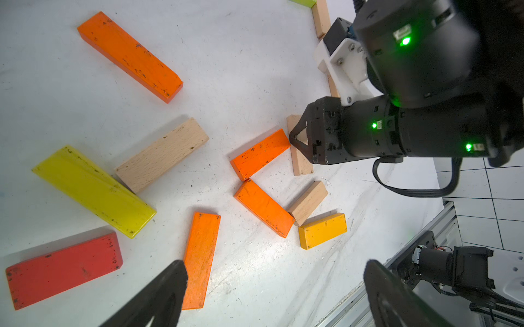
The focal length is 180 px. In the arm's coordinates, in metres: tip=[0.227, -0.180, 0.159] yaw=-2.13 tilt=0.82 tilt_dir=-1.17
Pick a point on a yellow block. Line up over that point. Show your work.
Yellow block: at (73, 174)
Spot straight below the gripper: (207, 230)
Error right in the picture ~ -0.114 m
Error up in the picture ~ 0.052 m
Picture right, in the arm's axes = (cos(yaw), sin(yaw)) = (cos(-2.13), sin(-2.13)) = (-0.531, -0.848)
Picture up, in the arm's axes = (-sin(yaw), cos(yaw)) = (0.848, -0.531)
Move = error right * picture right + error up * picture up = -0.114 * (-0.531, -0.848) + 0.052 * (0.848, -0.531) = (0.105, 0.069) m
Target = tip + move = (0.227, -0.180) + (0.105, 0.069) = (0.332, -0.111) m
Distance to move = sqrt(0.105**2 + 0.069**2) = 0.126 m
Lined up to begin with (within 0.02 m)? 0.126 >= 0.02, so no
